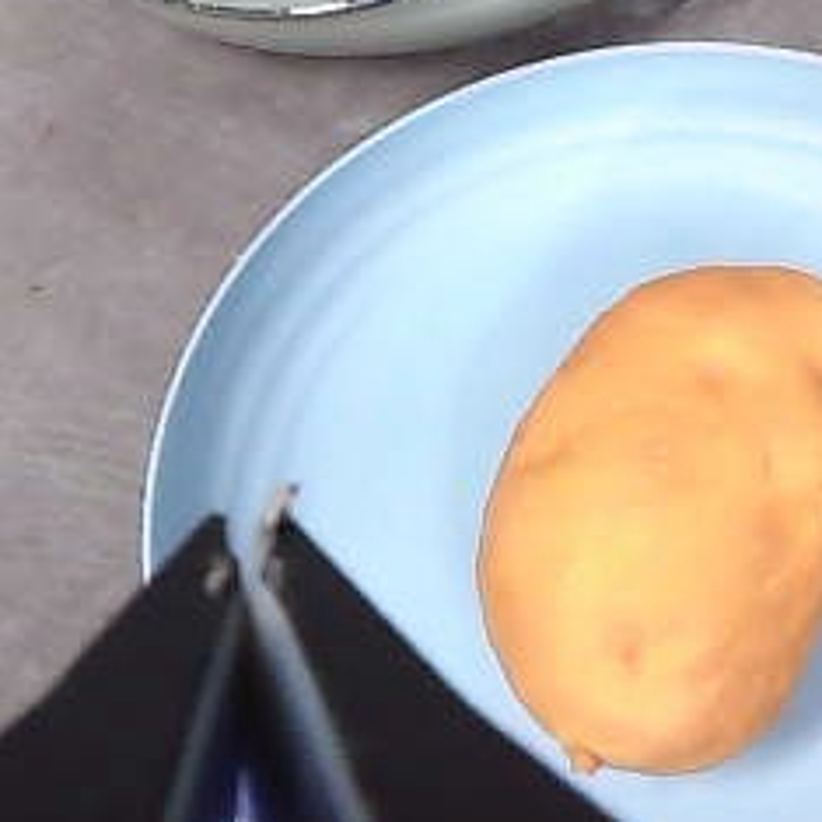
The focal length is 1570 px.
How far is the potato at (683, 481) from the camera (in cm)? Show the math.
Actual size ≈ 8.8 cm
Edges: (614, 761), (738, 265)
Apparent size = √((738 − 614)² + (761 − 265)²) = 511 px
Distance = focal length × actual size / apparent size = 1570 × 8.8 / 511 = 27.0 cm
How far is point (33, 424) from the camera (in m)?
0.376
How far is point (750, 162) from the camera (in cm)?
34.3
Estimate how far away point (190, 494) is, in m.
0.336
